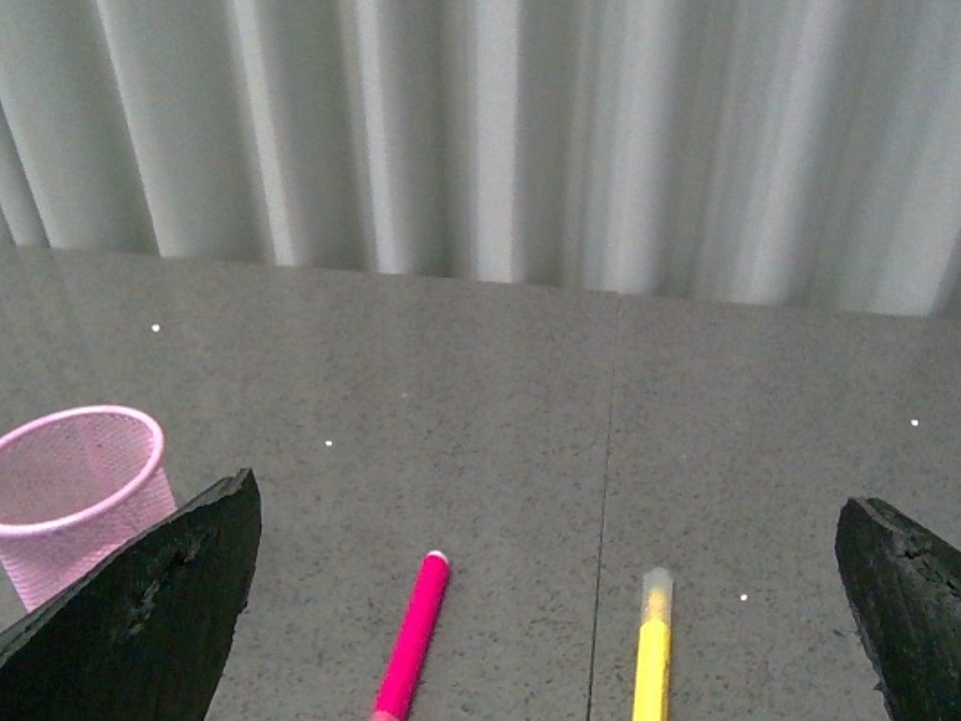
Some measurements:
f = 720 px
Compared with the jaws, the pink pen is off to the left.
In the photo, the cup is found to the left of the gripper.
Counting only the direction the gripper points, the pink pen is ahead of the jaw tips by 0.132m.
